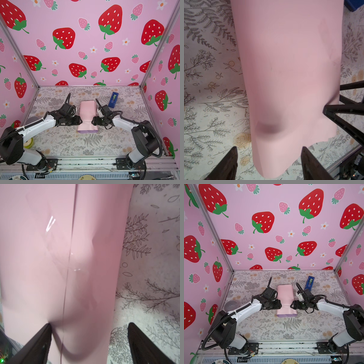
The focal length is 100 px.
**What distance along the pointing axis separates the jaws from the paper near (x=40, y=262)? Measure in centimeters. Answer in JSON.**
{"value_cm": 1.6}

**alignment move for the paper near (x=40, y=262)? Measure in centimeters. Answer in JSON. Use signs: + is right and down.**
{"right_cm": -3.9, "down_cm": -5.6}

